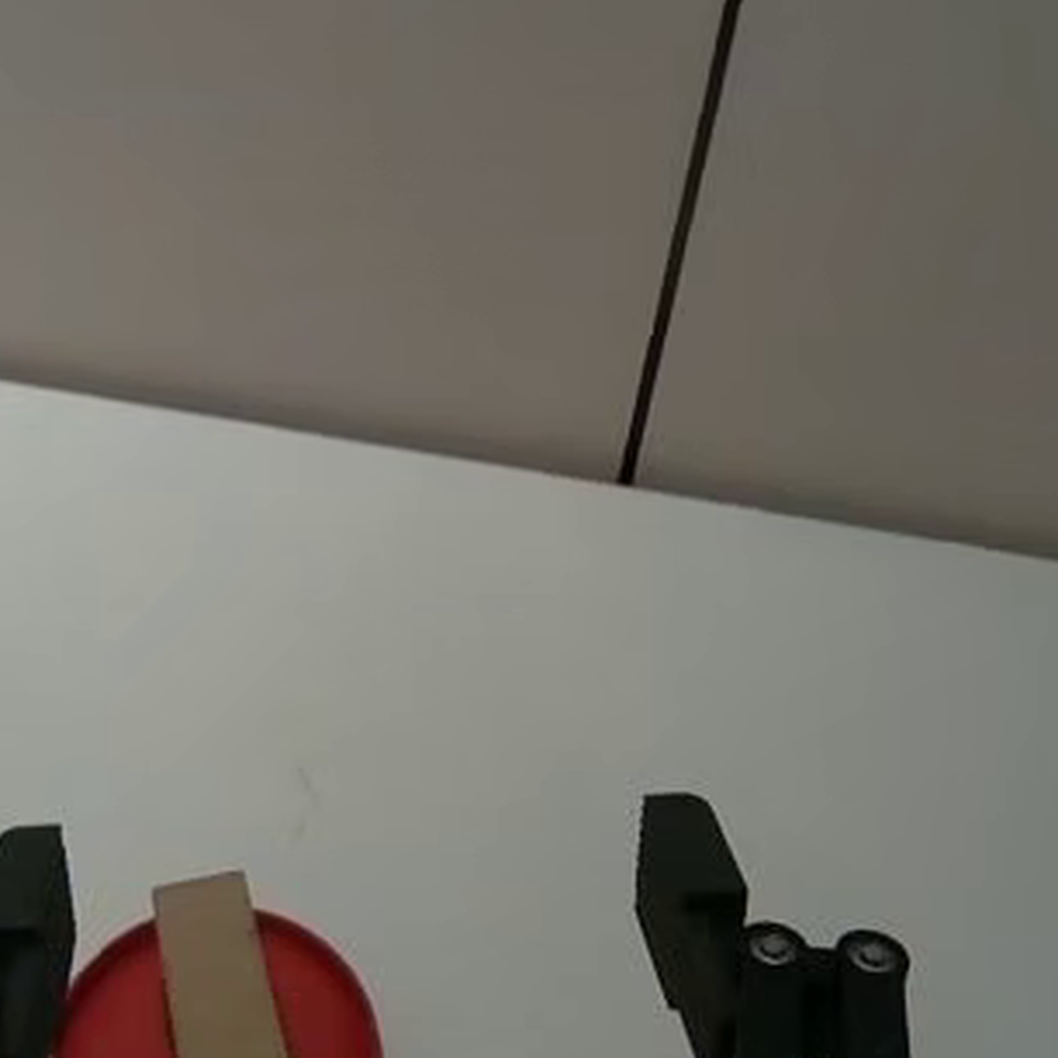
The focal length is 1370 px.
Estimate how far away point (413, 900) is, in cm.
31.4
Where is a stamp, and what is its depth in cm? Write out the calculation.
Position in the image: (216, 1004)
Endpoints: (170, 1024), (275, 1003)
Size in the image = sqrt((275 - 170)^2 + (1024 - 1003)^2) = 107 px
Actual size ≈ 1.9 cm
Depth = focal length * actual size / size in the image = 1370 * 1.9 / 107 = 24.3 cm
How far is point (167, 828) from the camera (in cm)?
32.4
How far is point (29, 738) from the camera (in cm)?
34.2
